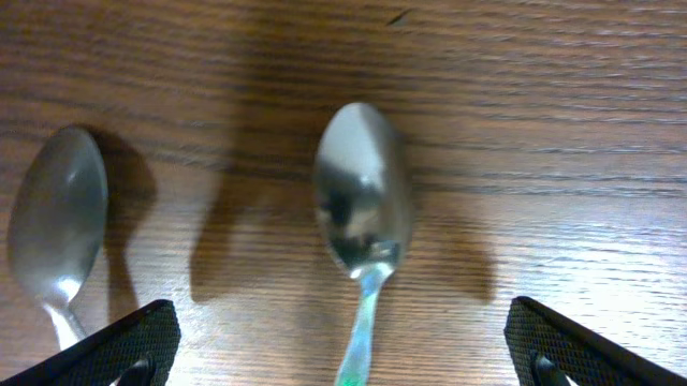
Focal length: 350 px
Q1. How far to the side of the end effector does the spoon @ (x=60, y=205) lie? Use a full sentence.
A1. Laterally, the spoon @ (x=60, y=205) lies away from the gripper tips by 69 mm to the left.

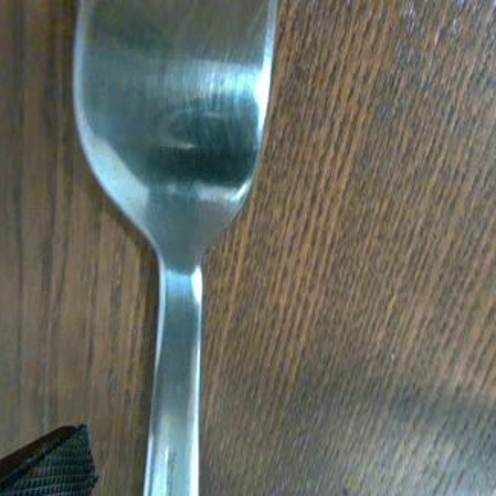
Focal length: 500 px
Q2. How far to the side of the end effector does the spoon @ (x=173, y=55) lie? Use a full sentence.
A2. Laterally, the spoon @ (x=173, y=55) lies away from the gripper tips by 22 mm to the left.

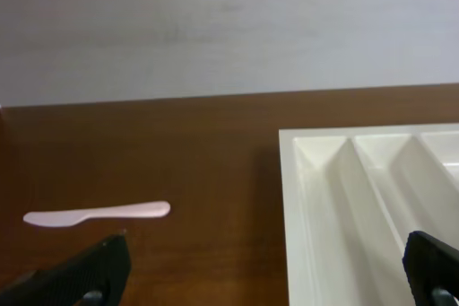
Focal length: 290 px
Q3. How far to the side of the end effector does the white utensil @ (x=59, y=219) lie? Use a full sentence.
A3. Laterally, the white utensil @ (x=59, y=219) lies away from the gripper tips by 245 mm to the left.

